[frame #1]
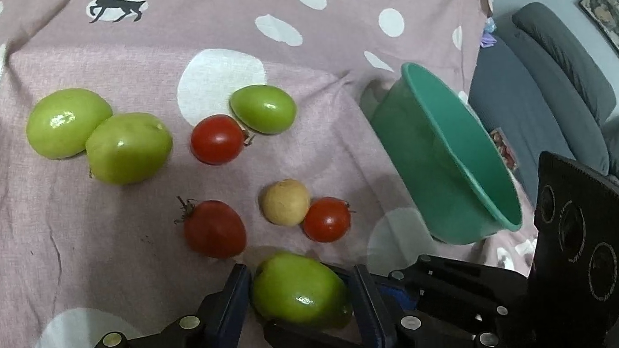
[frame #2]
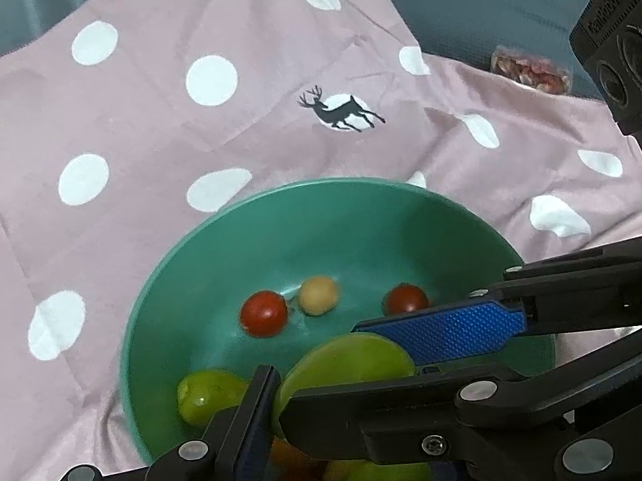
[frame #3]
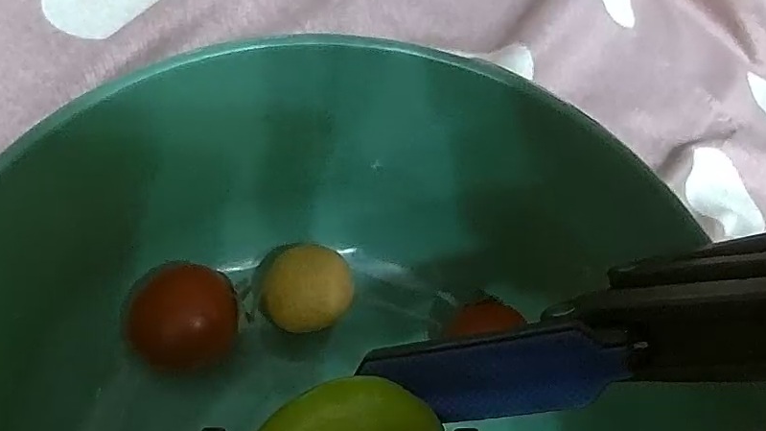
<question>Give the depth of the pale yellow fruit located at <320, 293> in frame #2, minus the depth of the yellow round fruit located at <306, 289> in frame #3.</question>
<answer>0.084 m.</answer>
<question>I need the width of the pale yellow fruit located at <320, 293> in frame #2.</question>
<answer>0.028 m.</answer>
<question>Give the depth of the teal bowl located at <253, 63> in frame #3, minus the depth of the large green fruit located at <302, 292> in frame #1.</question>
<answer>0.022 m.</answer>
